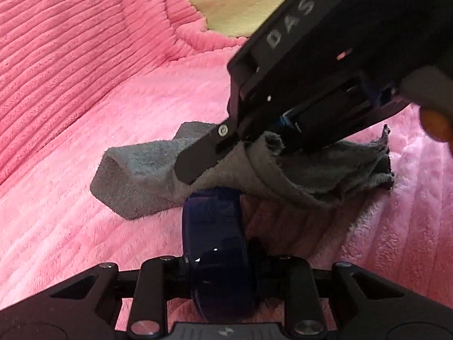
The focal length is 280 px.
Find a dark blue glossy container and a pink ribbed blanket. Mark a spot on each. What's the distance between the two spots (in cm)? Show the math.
Dark blue glossy container: at (216, 255), depth: about 9.9 cm
Pink ribbed blanket: at (42, 88), depth: about 32.3 cm
Gap in the image plane: about 31.8 cm
Depth gap = 32.3 - 9.9 = 22.4 cm
Distance = sqrt(gap in the image plane^2 + depth gap^2) = sqrt(31.8^2 + 22.4^2) = 38.9 cm
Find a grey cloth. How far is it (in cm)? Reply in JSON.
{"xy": [138, 181], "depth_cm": 16.3}
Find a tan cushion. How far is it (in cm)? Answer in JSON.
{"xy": [238, 6], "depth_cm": 43.7}
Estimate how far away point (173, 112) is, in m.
0.315
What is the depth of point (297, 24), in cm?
6.6
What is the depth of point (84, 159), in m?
0.285
